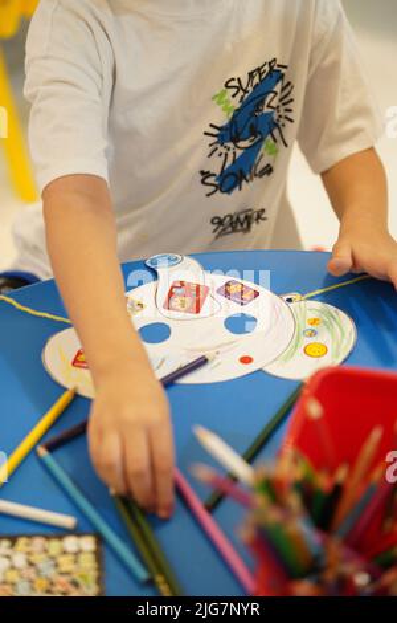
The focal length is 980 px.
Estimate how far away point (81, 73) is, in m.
1.036
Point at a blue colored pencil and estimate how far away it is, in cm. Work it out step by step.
Position in the image: (93, 516)
Opposite edges: (37, 448), (146, 579)
Size in pixels = sqrt((146 - 37)**2 + (579 - 448)**2) = 170 px
Actual size ~ 13.5 cm
Depth = focal length * actual size / size in pixels = 980 * 13.5 / 170 = 77.8 cm
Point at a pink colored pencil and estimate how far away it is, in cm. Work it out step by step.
Position in the image: (216, 534)
Opposite edges: (175, 469), (254, 593)
Size in pixels = sqrt((254 - 175)**2 + (593 - 469)**2) = 147 px
Actual size ~ 11.4 cm
Depth = focal length * actual size / size in pixels = 980 * 11.4 / 147 = 76.0 cm
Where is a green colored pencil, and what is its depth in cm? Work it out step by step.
Position in the image: (258, 443)
Opposite edges: (207, 509), (302, 383)
Size in pixels = sqrt((302 - 207)**2 + (509 - 383)**2) = 158 px
Actual size ~ 13.4 cm
Depth = focal length * actual size / size in pixels = 980 * 13.4 / 158 = 83.1 cm
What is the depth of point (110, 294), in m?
0.901
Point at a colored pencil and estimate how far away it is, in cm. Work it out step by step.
Position in the image: (164, 382)
Opposite edges: (44, 447), (215, 354)
Size in pixels = sqrt((215 - 44)**2 + (447 - 354)**2) = 195 px
Actual size ~ 16.9 cm
Depth = focal length * actual size / size in pixels = 980 * 16.9 / 195 = 84.9 cm
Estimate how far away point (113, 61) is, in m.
1.088
